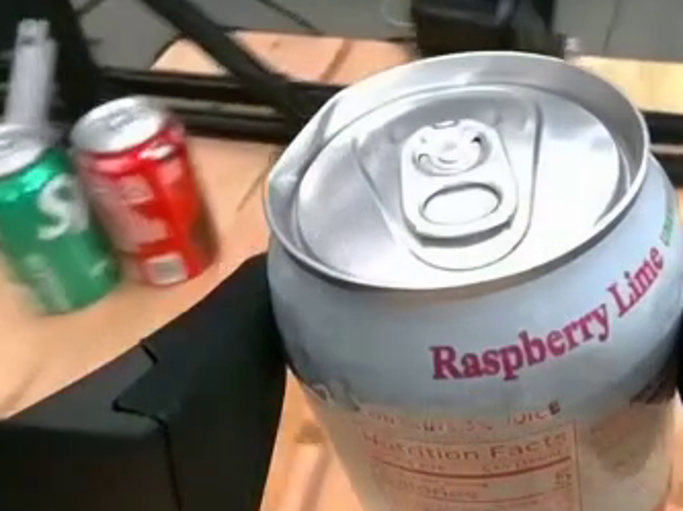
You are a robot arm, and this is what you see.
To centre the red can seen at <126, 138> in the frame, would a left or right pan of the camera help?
Left.
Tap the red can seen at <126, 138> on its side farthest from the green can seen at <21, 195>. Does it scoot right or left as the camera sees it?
Left.
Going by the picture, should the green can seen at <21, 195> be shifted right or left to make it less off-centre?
Right.
